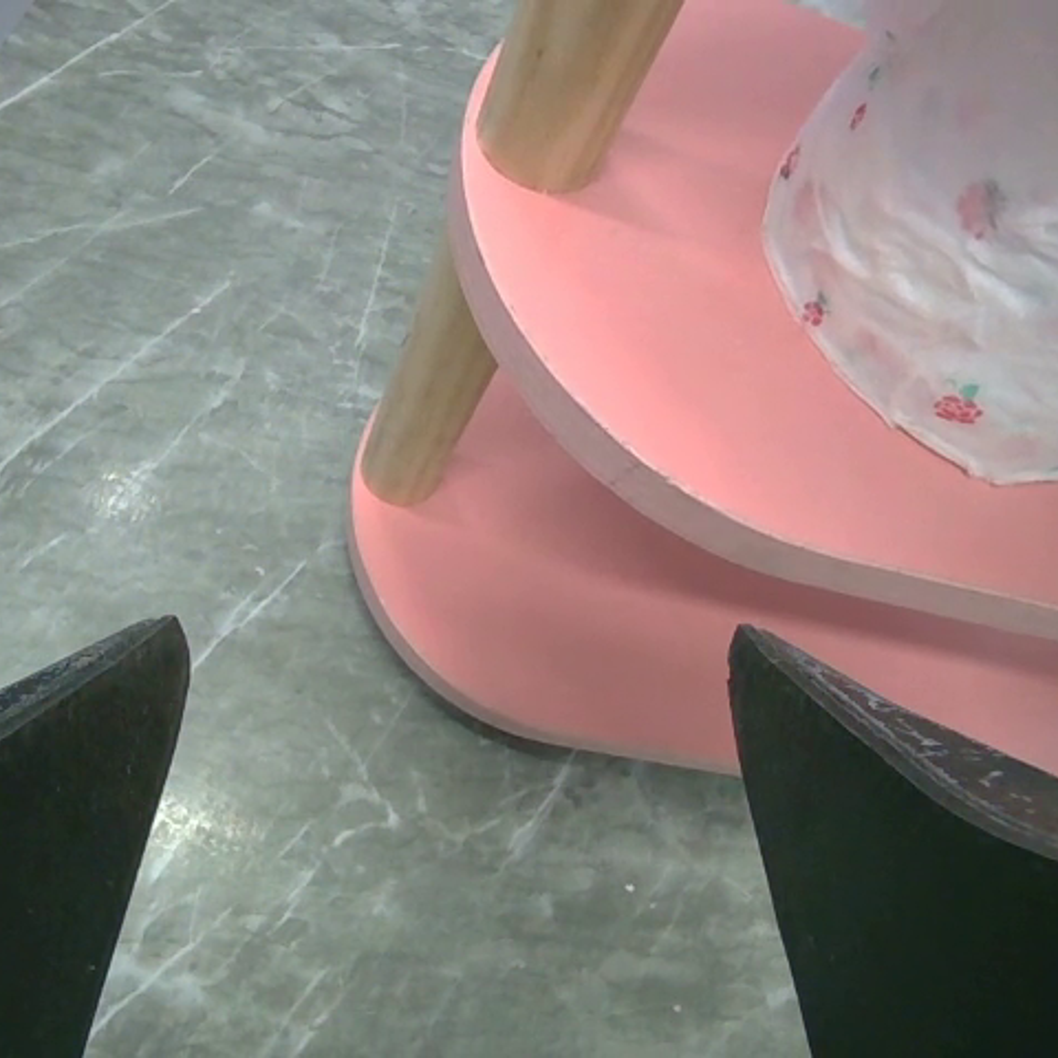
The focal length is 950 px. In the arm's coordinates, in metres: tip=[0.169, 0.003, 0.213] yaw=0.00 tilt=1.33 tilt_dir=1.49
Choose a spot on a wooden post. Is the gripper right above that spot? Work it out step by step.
Wooden post: pixel (576, 56)
Where the gripper would land: (283, 821)
Error right in the picture ≈ 0.015 m
Error up in the picture ≈ 0.115 m
Picture right, in the arm's axes = (cos(yaw), sin(yaw)) = (cos(0.00), sin(0.00)) = (1.000, 0.000)
Picture up, in the arm's axes = (-sin(yaw), cos(yaw)) = (0.000, 1.000)
Move = error right · picture right + error up · picture up = 0.015 · (1.000, 0.000) + 0.115 · (0.000, 1.000) = (0.015, 0.115) m
Goal = tip + move = (0.169, 0.003) + (0.015, 0.115) = (0.184, 0.118) m
Distance to move = √(0.015² + 0.115²) = 0.116 m
Lined up (within 0.02 m)? 0.116 ≥ 0.02, so no
